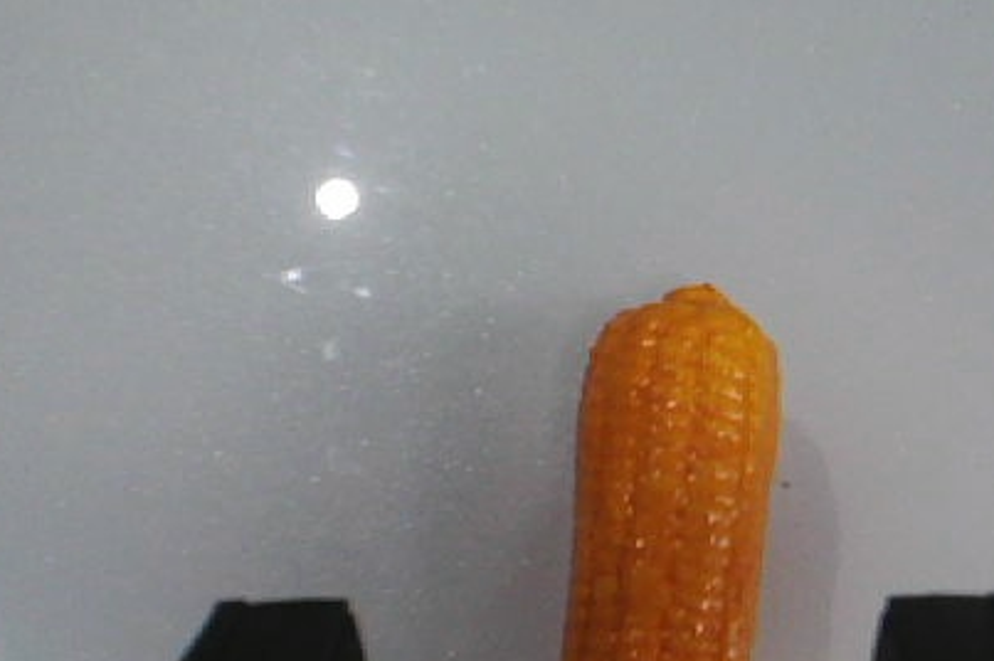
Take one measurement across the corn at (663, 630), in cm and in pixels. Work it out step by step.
Physical size ≈ 3.8 cm
Edges: (566, 623), (753, 638)
Size in the image = √((753 - 566)² + (638 - 623)²) = 188 px
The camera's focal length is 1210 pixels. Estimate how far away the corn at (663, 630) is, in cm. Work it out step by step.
Depth = focal length × physical size / size in the image = 1210 × 3.8 / 188 = 24.5 cm
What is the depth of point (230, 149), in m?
0.333
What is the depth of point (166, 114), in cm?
33.8
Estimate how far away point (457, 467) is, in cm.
29.8
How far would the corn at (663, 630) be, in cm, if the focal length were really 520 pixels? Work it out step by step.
Depth = focal length × physical size / size in the image = 520 × 3.8 / 188 = 10.5 cm
